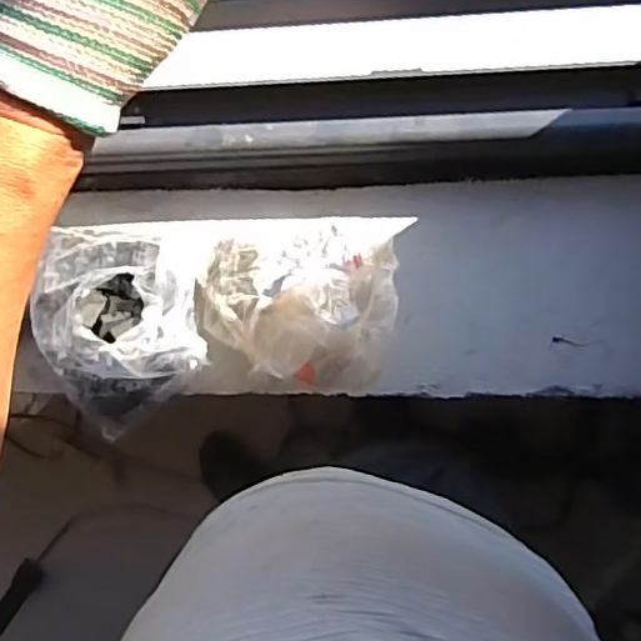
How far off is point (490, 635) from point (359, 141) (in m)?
0.409

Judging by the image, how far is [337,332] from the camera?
1.954 ft

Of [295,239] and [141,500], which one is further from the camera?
[141,500]

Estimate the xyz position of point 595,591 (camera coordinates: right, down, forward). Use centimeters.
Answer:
(50.7, 50.4, 134.7)

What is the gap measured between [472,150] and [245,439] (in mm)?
926

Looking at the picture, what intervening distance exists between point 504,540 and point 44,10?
43.2 centimetres

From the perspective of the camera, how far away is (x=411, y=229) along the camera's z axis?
2.231 feet

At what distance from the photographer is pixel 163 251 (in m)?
0.652

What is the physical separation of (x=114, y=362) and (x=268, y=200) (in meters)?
0.212

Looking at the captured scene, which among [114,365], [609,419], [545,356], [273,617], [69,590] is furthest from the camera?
[69,590]

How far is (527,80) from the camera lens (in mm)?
639

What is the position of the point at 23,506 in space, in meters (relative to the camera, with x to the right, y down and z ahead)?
(-0.626, 0.392, 1.444)

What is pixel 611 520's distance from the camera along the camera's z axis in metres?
1.340

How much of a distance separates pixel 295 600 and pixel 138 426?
1.145 m

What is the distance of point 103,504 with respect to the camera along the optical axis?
4.905 feet

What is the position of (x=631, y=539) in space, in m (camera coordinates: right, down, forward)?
(0.566, 0.401, 1.336)

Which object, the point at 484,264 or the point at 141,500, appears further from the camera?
the point at 141,500

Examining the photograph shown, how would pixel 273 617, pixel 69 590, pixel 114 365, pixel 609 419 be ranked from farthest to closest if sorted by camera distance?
pixel 69 590, pixel 609 419, pixel 114 365, pixel 273 617

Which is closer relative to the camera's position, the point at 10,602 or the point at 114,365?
the point at 114,365

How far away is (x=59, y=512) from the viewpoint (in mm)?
1474

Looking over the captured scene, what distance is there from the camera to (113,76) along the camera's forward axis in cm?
22.3

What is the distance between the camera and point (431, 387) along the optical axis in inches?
27.04

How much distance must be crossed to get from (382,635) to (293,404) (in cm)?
106.9
